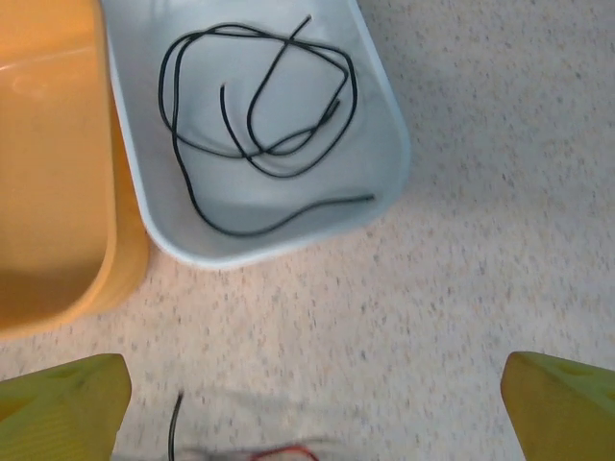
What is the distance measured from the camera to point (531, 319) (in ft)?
0.83

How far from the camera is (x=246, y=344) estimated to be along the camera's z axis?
10.31 inches

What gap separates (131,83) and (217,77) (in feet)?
0.24

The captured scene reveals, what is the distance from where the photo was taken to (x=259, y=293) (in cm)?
26.9

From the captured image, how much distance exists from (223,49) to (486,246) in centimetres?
25.6

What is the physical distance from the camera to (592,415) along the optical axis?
0.07 m

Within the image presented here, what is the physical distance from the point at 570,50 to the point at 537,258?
0.565ft

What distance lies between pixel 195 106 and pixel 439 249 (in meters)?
0.22

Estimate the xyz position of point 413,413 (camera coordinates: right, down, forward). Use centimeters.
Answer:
(6.9, 11.8, 24.6)

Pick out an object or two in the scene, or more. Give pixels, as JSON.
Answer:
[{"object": "loose black wire", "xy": [260, 126]}]

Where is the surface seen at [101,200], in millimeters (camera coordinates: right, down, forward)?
(-158, -26, 285)

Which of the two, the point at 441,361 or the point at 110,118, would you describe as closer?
the point at 110,118

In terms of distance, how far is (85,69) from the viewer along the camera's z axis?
1.011ft

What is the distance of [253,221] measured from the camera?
0.898 ft

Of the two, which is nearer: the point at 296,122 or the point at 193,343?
the point at 193,343

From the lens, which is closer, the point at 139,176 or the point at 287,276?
the point at 139,176

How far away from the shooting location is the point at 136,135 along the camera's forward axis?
0.23 metres

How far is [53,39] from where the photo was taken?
0.981ft
